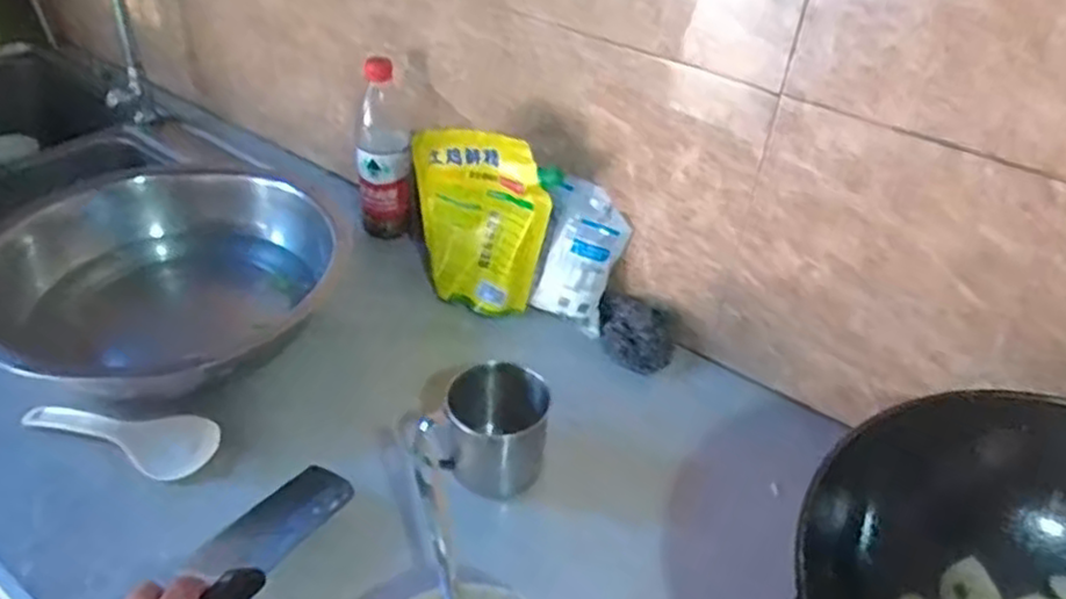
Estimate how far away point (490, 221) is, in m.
0.829
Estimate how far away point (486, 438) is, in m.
0.641
